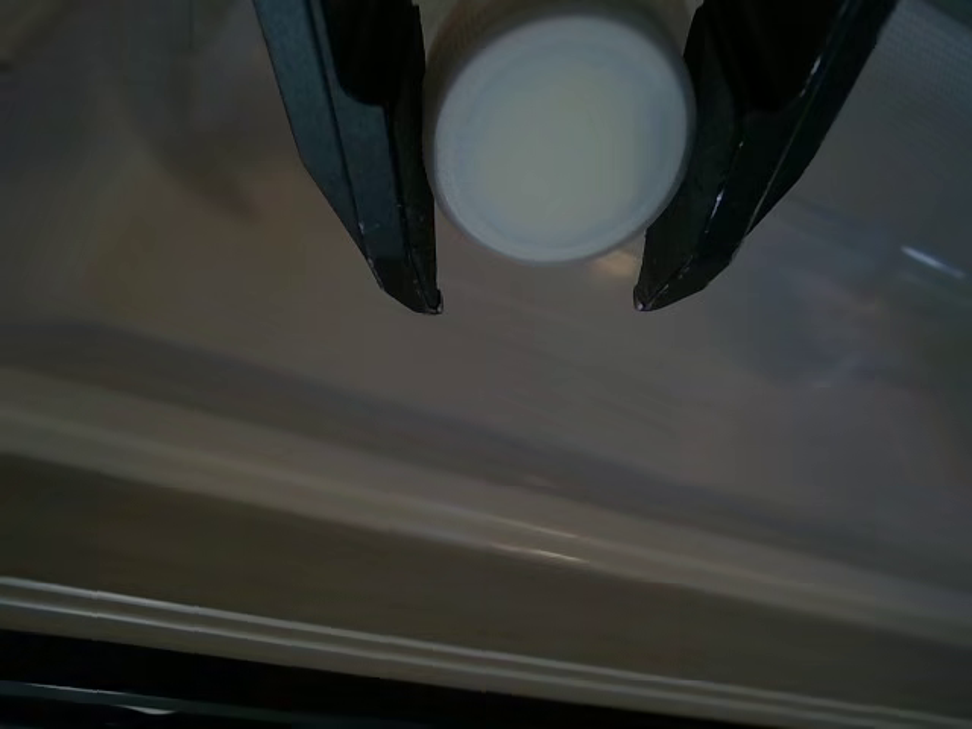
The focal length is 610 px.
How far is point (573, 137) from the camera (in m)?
0.074
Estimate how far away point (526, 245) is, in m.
0.082
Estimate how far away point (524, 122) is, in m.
0.073
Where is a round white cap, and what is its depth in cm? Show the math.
Pixel: (561, 145)
Edge pixels: (426, 132), (694, 132)
Apparent size = 694 − 426 = 268 px
True size ≈ 3.3 cm
Distance = focal length × true size / apparent size = 610 × 3.3 / 268 = 7.5 cm
